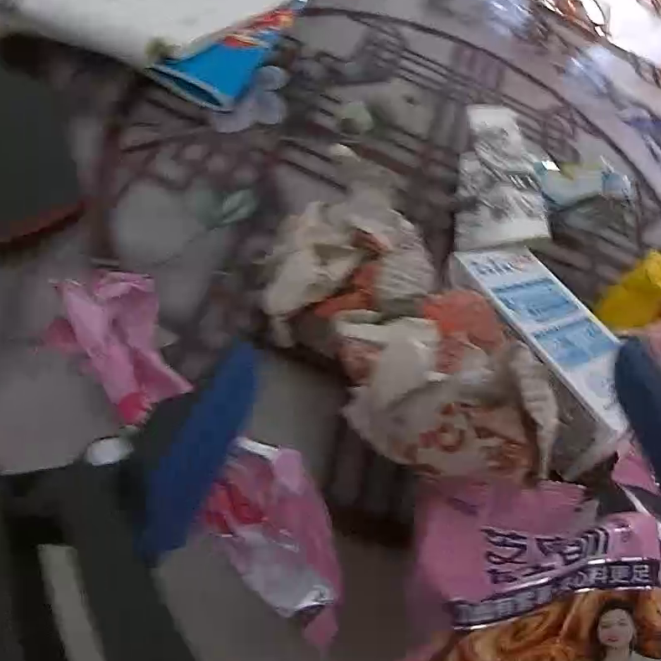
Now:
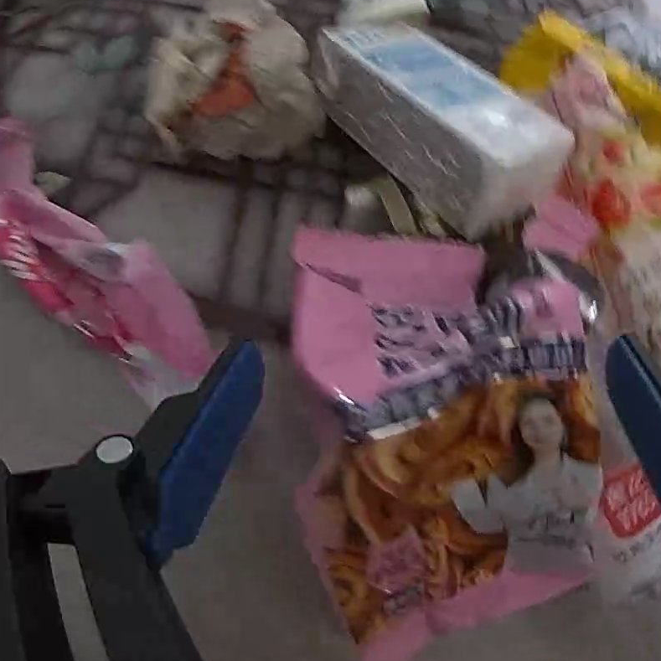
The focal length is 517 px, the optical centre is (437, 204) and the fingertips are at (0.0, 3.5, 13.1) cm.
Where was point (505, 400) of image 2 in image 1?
[588, 607]
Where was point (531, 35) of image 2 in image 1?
[637, 276]
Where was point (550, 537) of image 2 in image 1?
out of view
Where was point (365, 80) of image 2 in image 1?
[494, 319]
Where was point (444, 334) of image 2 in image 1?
[543, 555]
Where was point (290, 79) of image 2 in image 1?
[416, 307]
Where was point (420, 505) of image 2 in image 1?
out of view
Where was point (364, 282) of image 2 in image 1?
[481, 511]
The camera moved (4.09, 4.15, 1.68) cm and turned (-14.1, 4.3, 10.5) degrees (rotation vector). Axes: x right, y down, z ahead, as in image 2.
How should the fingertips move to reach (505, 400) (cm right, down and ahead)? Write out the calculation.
In image 1: (588, 607)
Lens distortion: too large to triangulate
Estimated depth: about 12.4 cm
Right of the camera: about 1.7 cm
Down from the camera: about 5.0 cm
From the fingertips = (right, down, depth) - fingertips = (1.7, 5.0, 12.4) - (0.0, 3.5, 13.1) = (1.7, 1.5, -0.7) cm
Between the fingers? maybe
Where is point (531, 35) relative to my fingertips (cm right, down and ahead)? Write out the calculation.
In image 1: (637, 276)
Lens distortion: too large to triangulate
Estimated depth: about 26.5 cm
Right of the camera: about 5.1 cm
Down from the camera: about -9.1 cm
From the fingertips = (right, down, depth) - fingertips = (5.1, -9.1, 26.5) - (0.0, 3.5, 13.1) = (5.1, -12.6, 13.4) cm
Between the fingers? no
